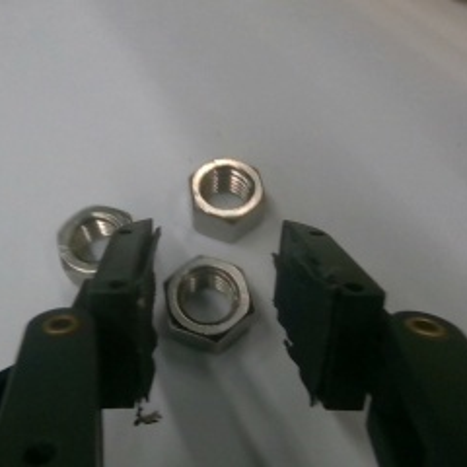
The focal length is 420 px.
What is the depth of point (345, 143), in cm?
13.9
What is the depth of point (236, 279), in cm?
10.5
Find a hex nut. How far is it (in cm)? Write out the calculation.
Pixel: (224, 178)
Edges: (224, 159), (232, 240)
Size in pixels = √((232 − 224)² + (240 − 159)²) = 81 px
Physical size ≈ 2.4 cm
Depth = focal length × physical size / size in pixels = 420 × 2.4 / 81 = 12.4 cm
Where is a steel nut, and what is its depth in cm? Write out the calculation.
Pixel: (205, 275)
Edges: (210, 257), (210, 349)
Size in pixels = 349 − 257 = 92 px
Physical size ≈ 2.3 cm
Depth = focal length × physical size / size in pixels = 420 × 2.3 / 92 = 10.5 cm
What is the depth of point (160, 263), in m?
0.122
